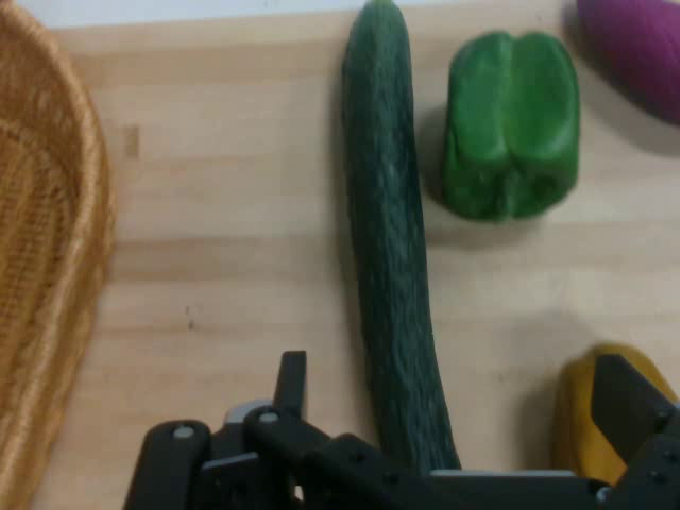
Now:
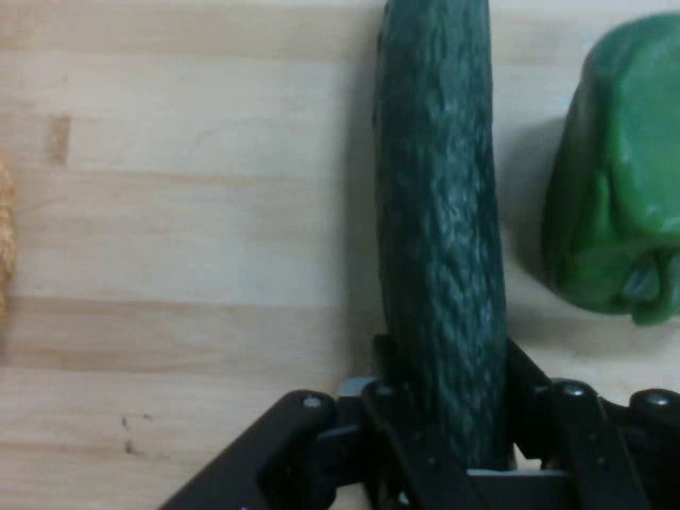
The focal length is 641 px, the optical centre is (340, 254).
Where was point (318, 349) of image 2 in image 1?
[304, 259]
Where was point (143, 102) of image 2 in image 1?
[184, 114]
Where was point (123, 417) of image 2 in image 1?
[187, 307]
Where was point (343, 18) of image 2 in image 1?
[309, 48]
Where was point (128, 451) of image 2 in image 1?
[190, 328]
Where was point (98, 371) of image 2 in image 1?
[169, 282]
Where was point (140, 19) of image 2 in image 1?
[178, 60]
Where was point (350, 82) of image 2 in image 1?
[315, 90]
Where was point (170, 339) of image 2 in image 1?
[212, 260]
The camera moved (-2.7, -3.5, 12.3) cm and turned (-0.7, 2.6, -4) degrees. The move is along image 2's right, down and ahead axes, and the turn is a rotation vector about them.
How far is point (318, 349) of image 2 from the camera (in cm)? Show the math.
Same point in image 1: (304, 259)
Lens distortion: small
Corrected for the turn = (304, 259) rotated by (0.7, -2.6, 4) degrees = (275, 248)
Parallax in y = 248 - 349 = -101 px
Pixels from centre = 248 - 254 = -6 px
Depth = (focal length × move down - pixels from centre × move ahead) / parallax = (641 × (-3.5) - (-6) × 12.3) / (-101) = (-2243.5 - (-73.8)) / (-101) = -2169.7 / (-101) = 21.5 cm
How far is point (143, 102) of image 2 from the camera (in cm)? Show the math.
Same point in image 1: (184, 114)
Lens distortion: small
Corrected for the turn = (184, 114) rotated by (0.7, -2.6, 4) degrees = (163, 92)
Parallax in x = 163 - 143 = 20 px
Pixels from centre = 163 - 340 = -177 px
Depth = (focal length × move right - pixels from centre × move ahead) / parallax = (641 × (-2.7) - (-177) × 12.3) / 20 = (-1730.7 - (-2177.1)) / 20 = 446.4 / 20 = 22.3 cm
